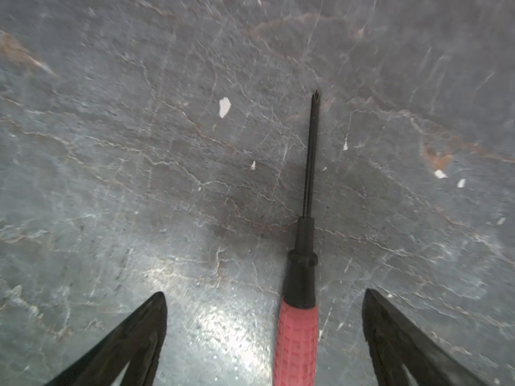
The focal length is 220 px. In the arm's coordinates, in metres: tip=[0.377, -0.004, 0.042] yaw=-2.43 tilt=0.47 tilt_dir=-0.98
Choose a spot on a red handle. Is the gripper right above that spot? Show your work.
Red handle: pixel (297, 327)
Where the gripper would land: (260, 279)
Offset right in the picture ≈ 0.018 m
Offset up in the picture ≈ -0.016 m
Picture right, in the arm's axes = (cos(yaw), sin(yaw)) = (cos(-2.43), sin(-2.43)) = (-0.757, -0.653)
Picture up, in the arm's axes = (-sin(yaw), cos(yaw)) = (0.653, -0.757)
Move = offset right × picture right + offset up × picture up = 0.018 × (-0.757, -0.653) + (-0.016) × (0.653, -0.757) = (-0.024, 0.000) m
Goal = tip + move = (0.377, -0.004) + (-0.024, 0.000) = (0.353, -0.004) m
Length of the move = √((-0.024)² + 0.000²) = 0.024 m
Lined up (within 0.02 m)? 0.024 ≥ 0.02, so no
